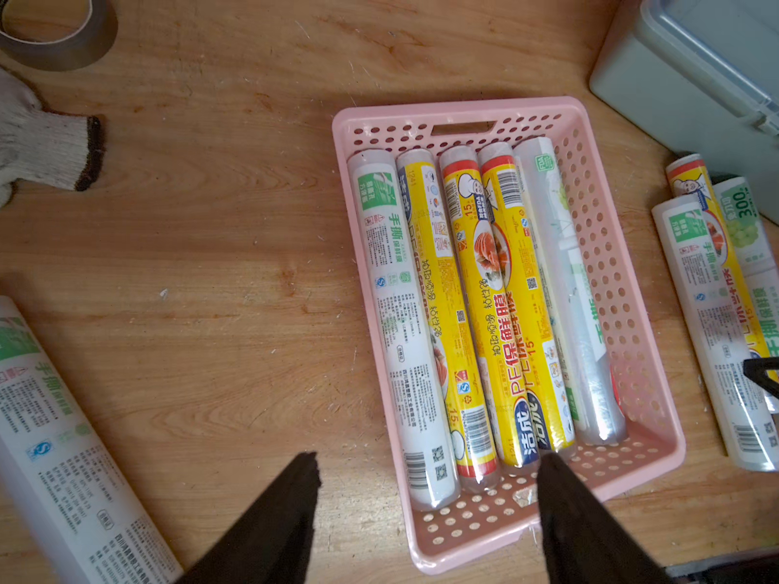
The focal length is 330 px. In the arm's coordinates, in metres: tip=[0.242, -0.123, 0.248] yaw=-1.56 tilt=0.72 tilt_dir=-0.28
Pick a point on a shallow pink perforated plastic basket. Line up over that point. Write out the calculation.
Shallow pink perforated plastic basket: at (456, 109)
Going straight down, the gripper lands at: (362, 393)
Error right in the image ≈ 0.069 m
Error up in the image ≈ 0.238 m
Image right, in the arm's axes = (cos(yaw), sin(yaw)) = (cos(-1.56), sin(-1.56)) = (0.011, -1.000)
Image up, in the arm's axes = (-sin(yaw), cos(yaw)) = (1.000, 0.011)
Move = error right * image right + error up * image up = 0.069 * (0.011, -1.000) + 0.238 * (1.000, 0.011) = (0.239, -0.066) m
Goal = tip + move = (0.242, -0.123) + (0.239, -0.066) = (0.481, -0.189) m
Length of the move = sqrt(0.239^2 + (-0.066)^2) = 0.248 m
Lined up to begin with (within 0.02 m)? 0.248 >= 0.02, so no
